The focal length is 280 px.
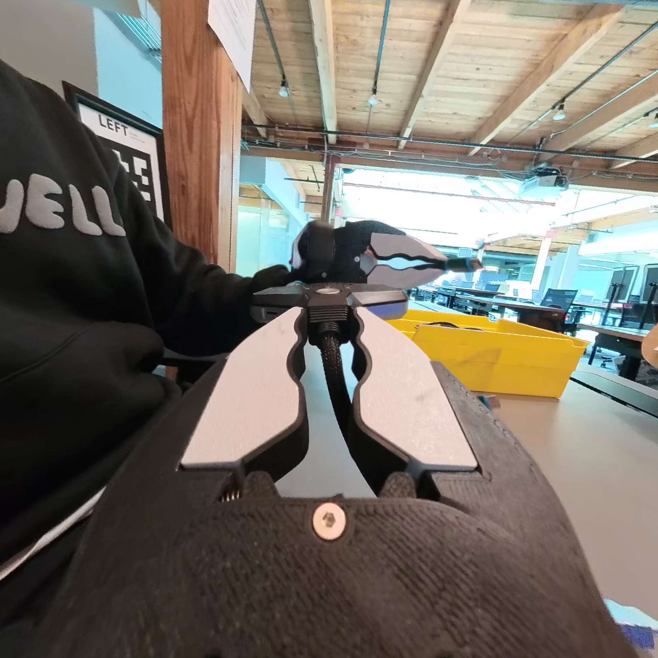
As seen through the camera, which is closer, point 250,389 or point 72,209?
point 250,389

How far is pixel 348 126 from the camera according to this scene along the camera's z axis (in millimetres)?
4900

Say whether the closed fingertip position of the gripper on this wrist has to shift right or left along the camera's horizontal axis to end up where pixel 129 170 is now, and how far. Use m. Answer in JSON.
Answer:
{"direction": "left", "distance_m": 0.485}

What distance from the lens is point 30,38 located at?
2.04 m

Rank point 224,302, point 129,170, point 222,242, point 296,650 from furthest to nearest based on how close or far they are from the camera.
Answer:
point 222,242 → point 129,170 → point 224,302 → point 296,650

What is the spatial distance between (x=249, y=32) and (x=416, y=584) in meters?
1.37

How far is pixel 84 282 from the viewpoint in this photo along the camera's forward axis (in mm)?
265

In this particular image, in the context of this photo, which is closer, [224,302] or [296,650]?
[296,650]

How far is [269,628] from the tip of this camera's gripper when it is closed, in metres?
0.12

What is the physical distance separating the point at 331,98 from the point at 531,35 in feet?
7.46

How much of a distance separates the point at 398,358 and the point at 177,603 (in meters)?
0.08

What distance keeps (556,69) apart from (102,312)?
4.56 metres

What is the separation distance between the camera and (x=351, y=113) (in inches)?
177.64

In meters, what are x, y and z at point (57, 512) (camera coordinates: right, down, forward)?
(-0.186, 0.126, 0.190)

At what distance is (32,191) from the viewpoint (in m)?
0.23

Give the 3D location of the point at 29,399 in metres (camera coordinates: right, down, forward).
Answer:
(-0.201, 0.047, 0.186)

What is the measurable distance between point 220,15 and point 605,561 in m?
1.24

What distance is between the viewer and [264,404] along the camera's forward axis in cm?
7.8

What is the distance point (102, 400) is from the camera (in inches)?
9.23

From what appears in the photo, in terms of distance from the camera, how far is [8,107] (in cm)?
21.9

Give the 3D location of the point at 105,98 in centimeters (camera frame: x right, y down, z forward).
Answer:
(-205.3, -211.6, 253.1)

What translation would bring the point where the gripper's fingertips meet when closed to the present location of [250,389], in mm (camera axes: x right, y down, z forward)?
(-24, 26, -62)

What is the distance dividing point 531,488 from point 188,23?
119.2 centimetres

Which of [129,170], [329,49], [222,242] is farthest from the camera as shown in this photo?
[329,49]

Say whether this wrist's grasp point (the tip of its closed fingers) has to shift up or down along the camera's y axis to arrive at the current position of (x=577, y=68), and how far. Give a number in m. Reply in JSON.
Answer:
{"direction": "up", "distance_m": 2.969}

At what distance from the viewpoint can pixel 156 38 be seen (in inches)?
110.76

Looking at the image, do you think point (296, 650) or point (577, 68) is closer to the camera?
point (296, 650)
